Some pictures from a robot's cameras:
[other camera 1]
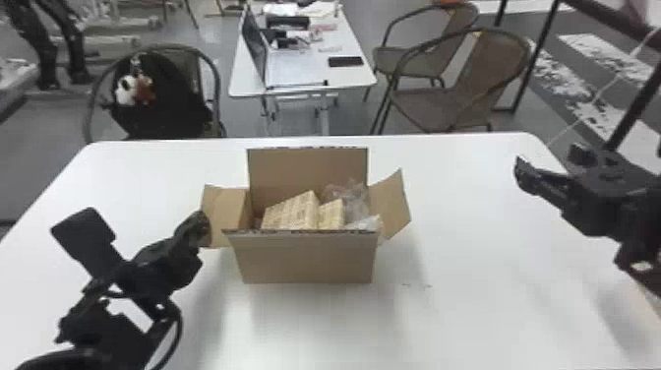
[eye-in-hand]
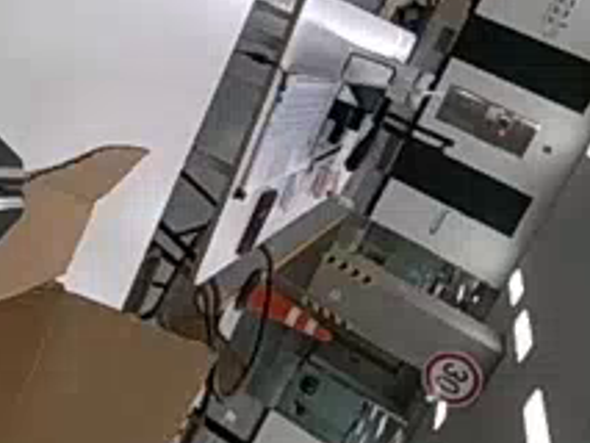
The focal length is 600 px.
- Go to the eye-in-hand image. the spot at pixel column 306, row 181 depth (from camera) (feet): 5.0
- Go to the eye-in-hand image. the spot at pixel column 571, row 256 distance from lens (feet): 24.0
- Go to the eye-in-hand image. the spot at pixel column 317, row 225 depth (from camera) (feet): 24.4
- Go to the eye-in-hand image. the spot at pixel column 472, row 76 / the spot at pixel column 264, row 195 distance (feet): 32.0
